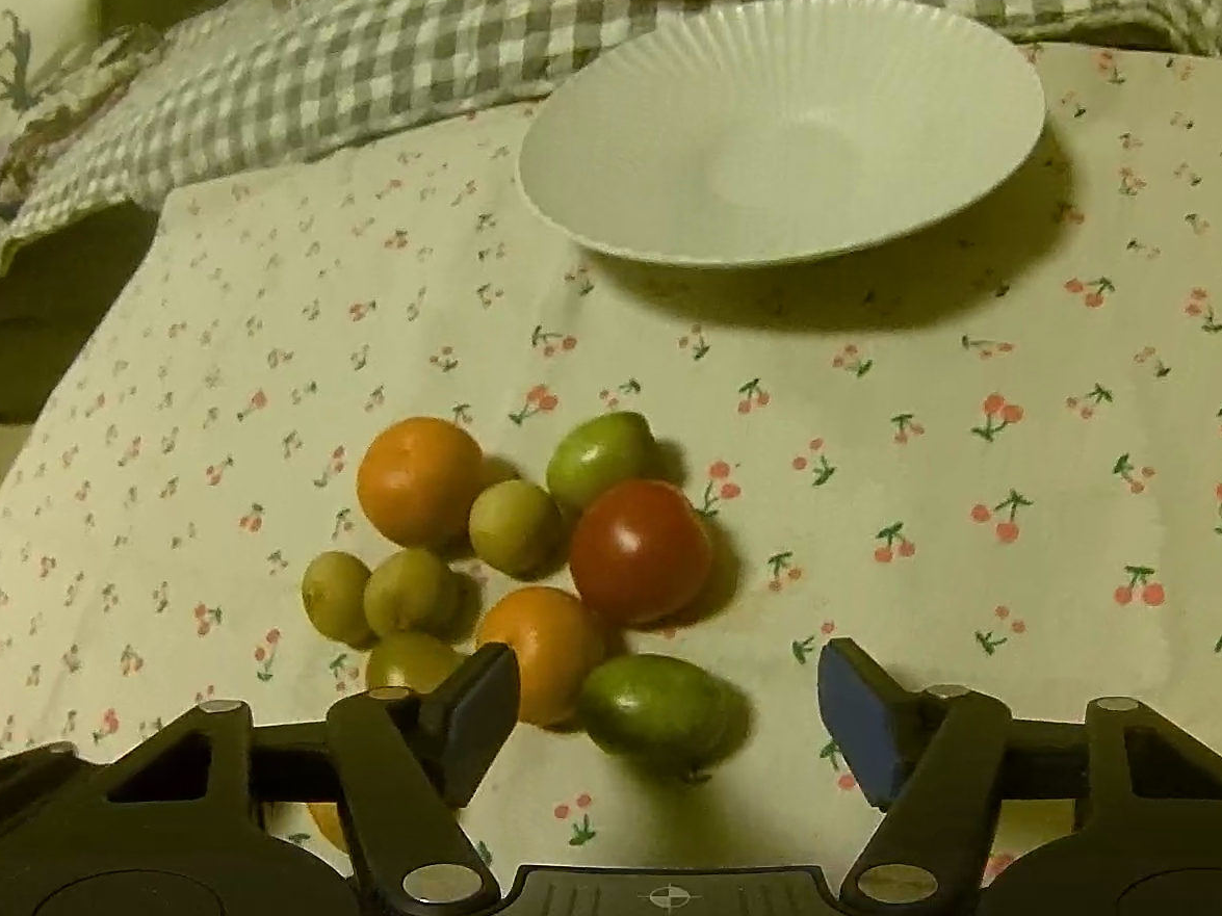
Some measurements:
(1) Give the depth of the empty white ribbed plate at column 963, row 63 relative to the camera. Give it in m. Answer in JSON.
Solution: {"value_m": 0.282}
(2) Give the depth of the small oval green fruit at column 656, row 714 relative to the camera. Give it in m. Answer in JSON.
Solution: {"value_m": 0.173}
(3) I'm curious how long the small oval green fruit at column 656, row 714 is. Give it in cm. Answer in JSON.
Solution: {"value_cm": 4.1}
